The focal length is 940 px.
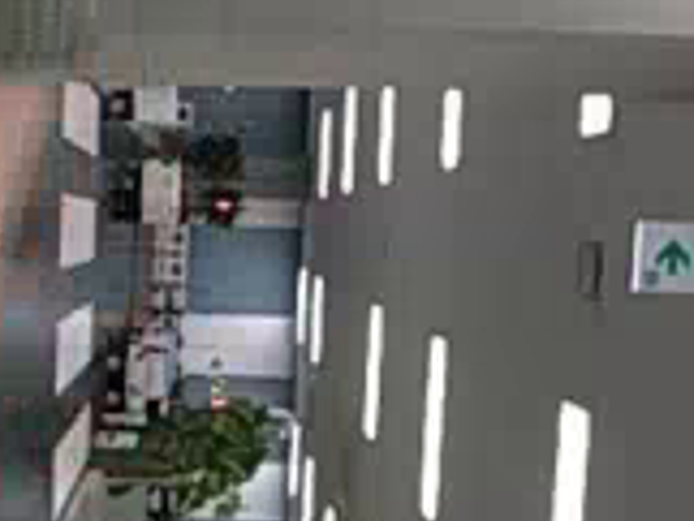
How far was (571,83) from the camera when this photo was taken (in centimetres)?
275.2

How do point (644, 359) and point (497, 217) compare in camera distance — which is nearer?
point (644, 359)

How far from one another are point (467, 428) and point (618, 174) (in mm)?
2437

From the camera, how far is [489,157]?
5.879 metres

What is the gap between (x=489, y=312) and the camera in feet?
18.675

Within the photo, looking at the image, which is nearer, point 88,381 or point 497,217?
point 497,217

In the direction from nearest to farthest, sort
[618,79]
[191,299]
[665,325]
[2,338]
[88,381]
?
1. [618,79]
2. [665,325]
3. [2,338]
4. [88,381]
5. [191,299]

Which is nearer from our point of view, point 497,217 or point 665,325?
point 665,325

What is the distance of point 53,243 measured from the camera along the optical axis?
6.209m

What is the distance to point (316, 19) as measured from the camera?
2064mm

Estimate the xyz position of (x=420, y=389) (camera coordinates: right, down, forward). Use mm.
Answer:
(517, 981, 7278)

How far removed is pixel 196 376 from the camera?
11.388 metres

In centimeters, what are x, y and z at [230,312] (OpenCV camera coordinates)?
(-144.6, 63.4, 1140.1)

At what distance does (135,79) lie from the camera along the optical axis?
2696mm

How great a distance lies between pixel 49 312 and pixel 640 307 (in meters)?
3.895

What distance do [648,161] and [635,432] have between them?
102.2 cm

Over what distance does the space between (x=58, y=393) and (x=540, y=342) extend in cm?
358.4

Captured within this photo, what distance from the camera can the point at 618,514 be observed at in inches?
151.64

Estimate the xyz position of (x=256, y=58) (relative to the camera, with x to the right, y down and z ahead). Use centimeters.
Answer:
(-23.4, -50.9, 236.4)

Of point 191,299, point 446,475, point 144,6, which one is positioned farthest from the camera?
point 191,299

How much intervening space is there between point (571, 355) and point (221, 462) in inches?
221.54

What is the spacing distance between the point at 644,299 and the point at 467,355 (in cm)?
242.8

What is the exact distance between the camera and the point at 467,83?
2.781 metres
